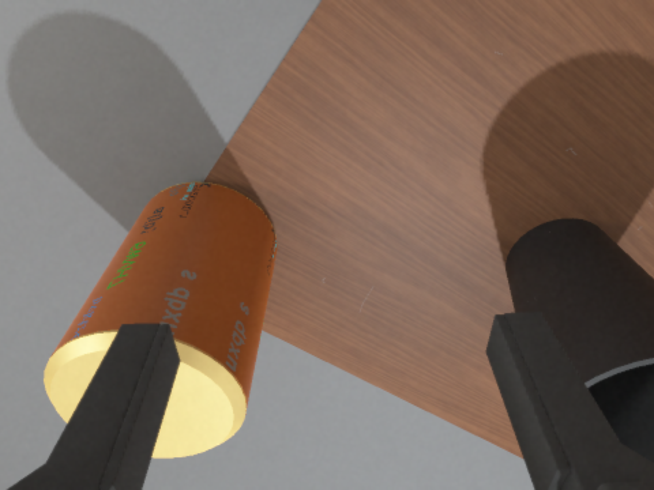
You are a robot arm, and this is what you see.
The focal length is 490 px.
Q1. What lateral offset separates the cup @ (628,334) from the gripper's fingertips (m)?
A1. Right by 0.110 m

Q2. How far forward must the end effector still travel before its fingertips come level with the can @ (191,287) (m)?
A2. 0.066 m

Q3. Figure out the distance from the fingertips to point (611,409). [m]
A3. 0.192 m

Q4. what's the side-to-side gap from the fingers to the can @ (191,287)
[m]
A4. Left by 0.053 m

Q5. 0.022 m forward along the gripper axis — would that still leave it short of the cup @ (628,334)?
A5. Yes

